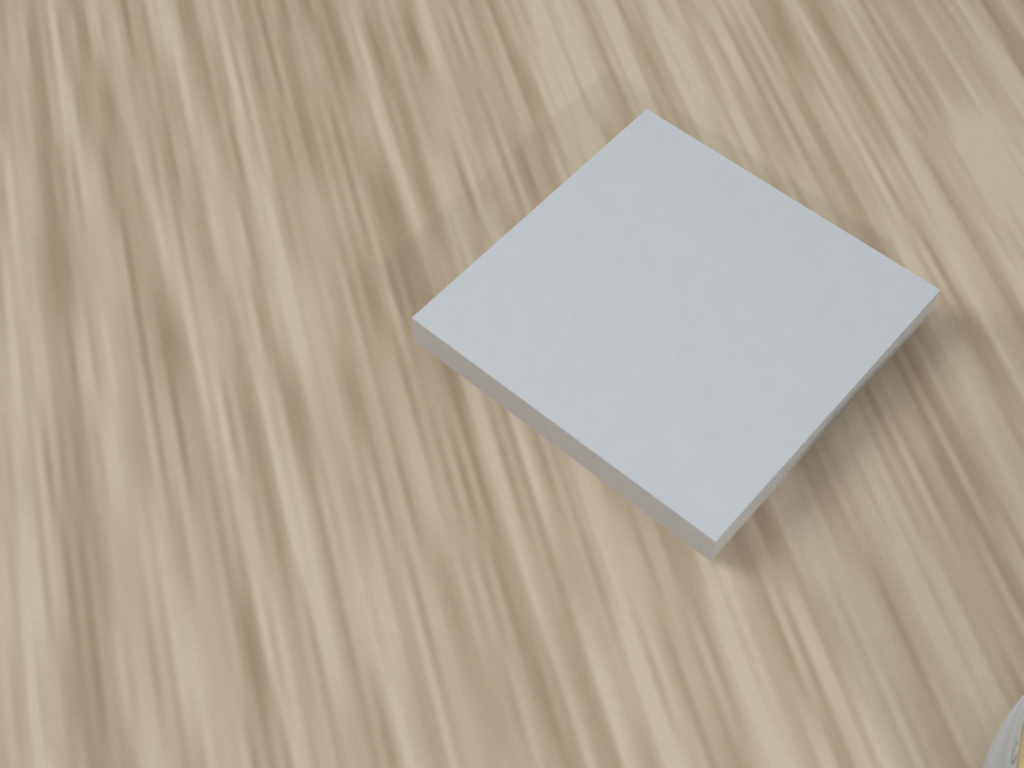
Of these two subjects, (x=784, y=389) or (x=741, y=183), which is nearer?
(x=784, y=389)

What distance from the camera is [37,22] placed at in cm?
36.7

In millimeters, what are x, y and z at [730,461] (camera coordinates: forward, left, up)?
(287, -43, -15)

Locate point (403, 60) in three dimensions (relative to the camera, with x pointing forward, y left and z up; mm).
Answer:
(360, 27, 80)

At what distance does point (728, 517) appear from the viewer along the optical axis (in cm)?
28.0

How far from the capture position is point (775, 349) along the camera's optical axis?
30.2cm

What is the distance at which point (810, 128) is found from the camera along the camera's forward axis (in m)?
0.347

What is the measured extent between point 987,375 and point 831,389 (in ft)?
0.124

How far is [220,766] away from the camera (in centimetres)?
26.2

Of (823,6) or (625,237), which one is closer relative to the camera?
(625,237)

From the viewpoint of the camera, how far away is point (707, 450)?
289 millimetres

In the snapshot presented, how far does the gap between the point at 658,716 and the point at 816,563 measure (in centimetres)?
4.5

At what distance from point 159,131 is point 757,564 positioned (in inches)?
6.87

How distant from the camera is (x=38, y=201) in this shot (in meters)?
0.335

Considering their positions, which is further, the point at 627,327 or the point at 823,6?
the point at 823,6

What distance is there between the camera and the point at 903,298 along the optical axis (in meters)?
0.309

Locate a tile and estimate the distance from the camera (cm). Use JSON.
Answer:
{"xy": [676, 327], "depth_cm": 30.5}

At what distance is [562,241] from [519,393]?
4.1 centimetres
